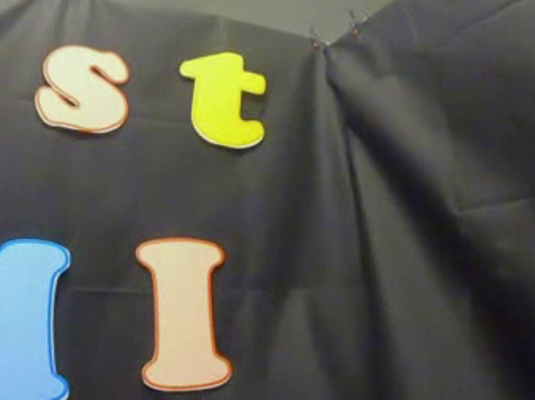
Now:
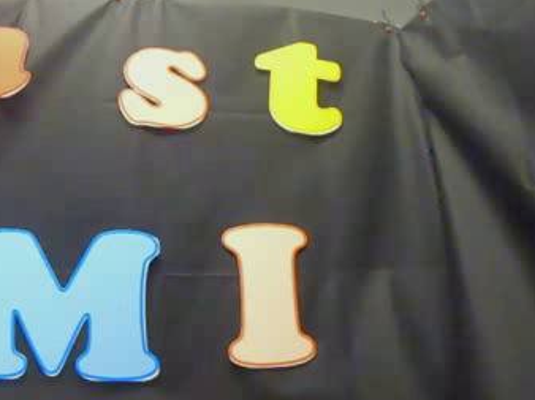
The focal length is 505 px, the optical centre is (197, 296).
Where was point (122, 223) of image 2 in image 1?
[30, 232]
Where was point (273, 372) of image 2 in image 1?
[187, 396]
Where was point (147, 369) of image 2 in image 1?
[55, 392]
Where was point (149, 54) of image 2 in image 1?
[71, 52]
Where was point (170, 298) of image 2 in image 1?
[79, 315]
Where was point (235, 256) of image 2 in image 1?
[148, 272]
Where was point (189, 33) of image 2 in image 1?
[115, 34]
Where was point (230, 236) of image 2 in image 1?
[144, 250]
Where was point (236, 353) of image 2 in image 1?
[149, 375]
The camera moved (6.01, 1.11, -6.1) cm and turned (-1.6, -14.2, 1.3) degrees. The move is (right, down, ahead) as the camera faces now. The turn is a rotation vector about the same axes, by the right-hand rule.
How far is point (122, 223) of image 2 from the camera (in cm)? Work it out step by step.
In image 1: (30, 232)
Lens distortion: too large to triangulate
Depth ~ 91.0 cm
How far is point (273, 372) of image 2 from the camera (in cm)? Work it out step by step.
In image 1: (187, 396)
Lens distortion: too large to triangulate
Depth ~ 89.4 cm
